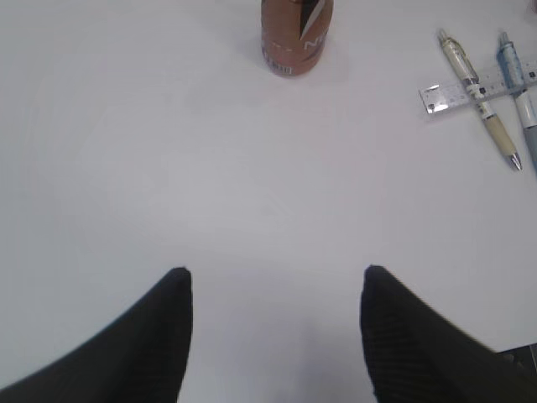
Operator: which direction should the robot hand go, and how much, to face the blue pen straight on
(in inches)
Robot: 8.6 right, then 1.8 up
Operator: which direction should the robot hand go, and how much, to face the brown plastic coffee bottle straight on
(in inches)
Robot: 0.6 right, then 2.9 up
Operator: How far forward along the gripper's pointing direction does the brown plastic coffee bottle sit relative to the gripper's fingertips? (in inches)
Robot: 8.9
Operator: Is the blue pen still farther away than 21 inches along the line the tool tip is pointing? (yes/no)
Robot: no
